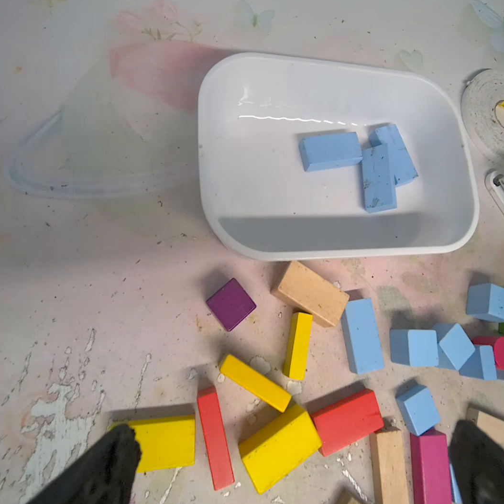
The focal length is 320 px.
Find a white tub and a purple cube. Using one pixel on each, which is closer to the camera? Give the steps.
White tub: at (265, 135), depth ~ 32.5 cm
Purple cube: at (231, 303), depth ~ 25.4 cm
Depths: 25.4 < 32.5
Closer to the camera: purple cube
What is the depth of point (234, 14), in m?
0.350
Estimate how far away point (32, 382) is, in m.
0.235
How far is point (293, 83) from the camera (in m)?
0.299
